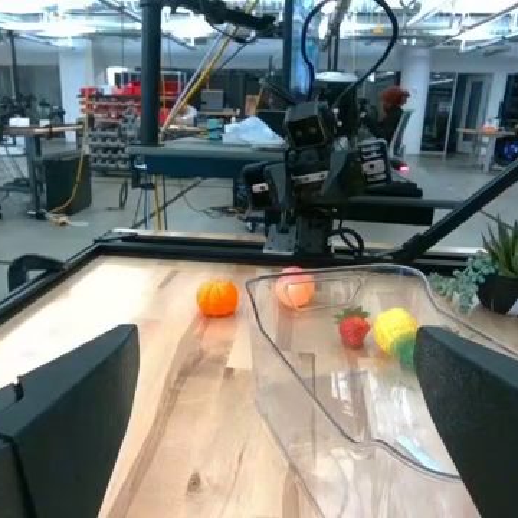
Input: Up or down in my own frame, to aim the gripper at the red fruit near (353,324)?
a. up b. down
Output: b
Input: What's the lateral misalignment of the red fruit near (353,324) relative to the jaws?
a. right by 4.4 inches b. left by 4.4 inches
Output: a
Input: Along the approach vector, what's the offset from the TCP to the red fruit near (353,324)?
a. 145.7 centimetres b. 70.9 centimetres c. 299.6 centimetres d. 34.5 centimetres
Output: d
